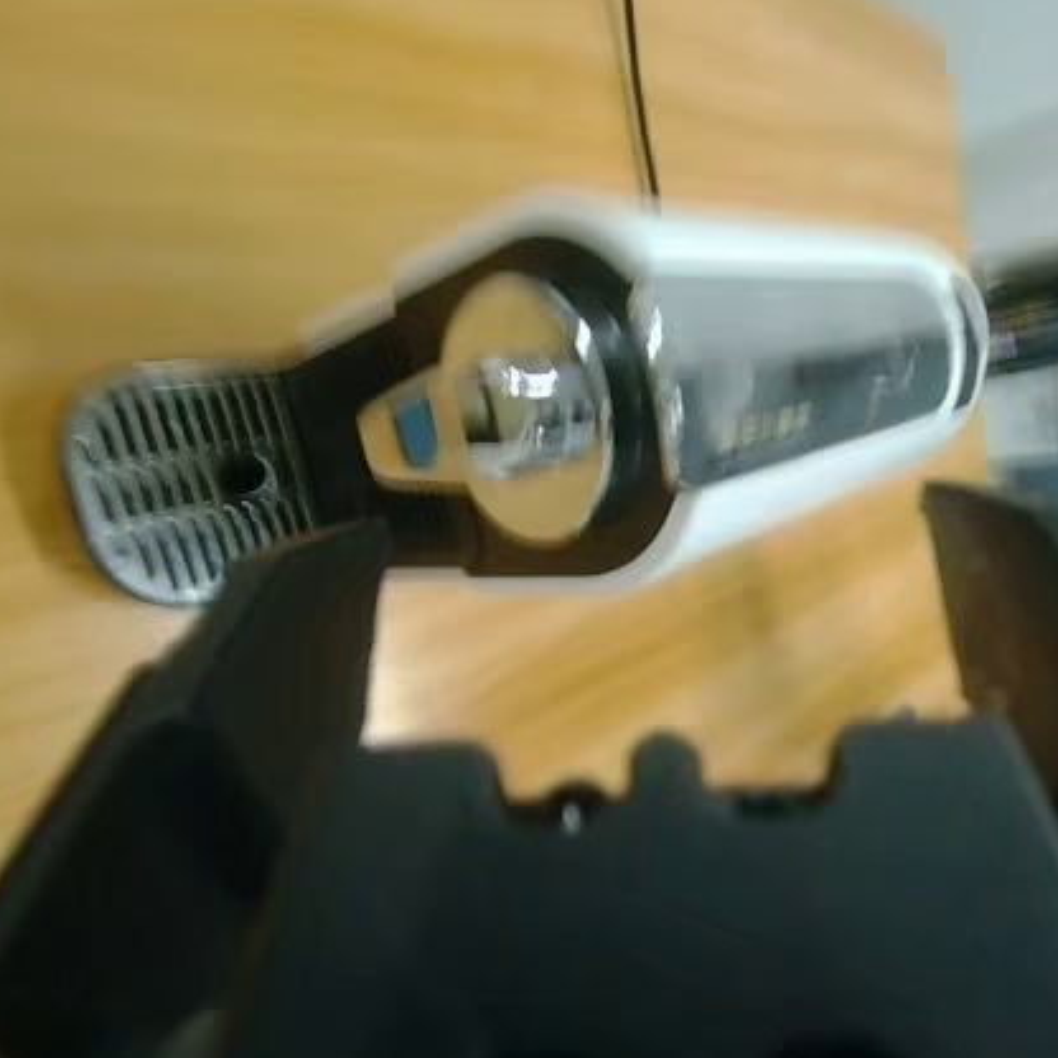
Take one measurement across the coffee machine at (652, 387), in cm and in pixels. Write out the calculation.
True span ≈ 31.1 cm
Opposite edges: (73, 411), (980, 374)
Span in pixels = sqrt((980 - 73)^2 + (411 - 374)^2) = 908 px
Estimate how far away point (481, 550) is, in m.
0.229
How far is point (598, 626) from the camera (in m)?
0.448
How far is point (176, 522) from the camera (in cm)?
26.0
